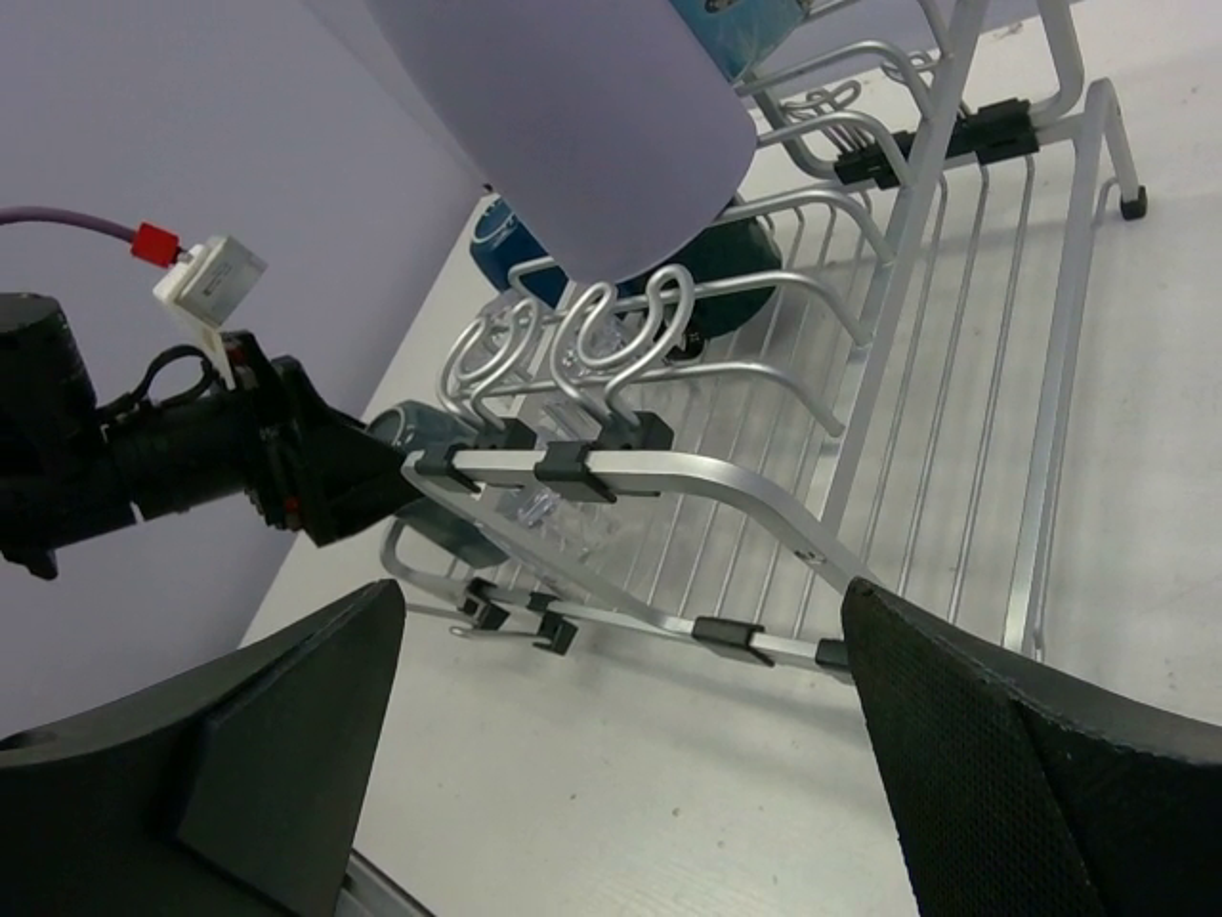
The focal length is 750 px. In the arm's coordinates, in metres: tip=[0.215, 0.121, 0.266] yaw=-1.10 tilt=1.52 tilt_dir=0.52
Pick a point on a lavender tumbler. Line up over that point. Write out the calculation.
Lavender tumbler: pixel (552, 98)
Spot straight below the gripper: (992, 797)
Offset right in the picture ~ 0.006 m, ignoring height (the point only appears left of the landing spot because of the viewpoint)
Offset up in the picture ~ 0.115 m
Picture right, in the arm's axes = (cos(yaw), sin(yaw)) = (cos(-1.10), sin(-1.10)) = (0.454, -0.891)
Picture up, in the arm's axes = (-sin(yaw), cos(yaw)) = (0.891, 0.454)
Move = offset right * picture right + offset up * picture up = 0.006 * (0.454, -0.891) + 0.115 * (0.891, 0.454) = (0.105, 0.047) m
Goal = tip + move = (0.215, 0.121) + (0.105, 0.047) = (0.320, 0.168) m
Distance to move = sqrt(0.105**2 + 0.047**2) = 0.115 m
Lined up to begin with (within 0.02 m)? 0.115 >= 0.02, so no
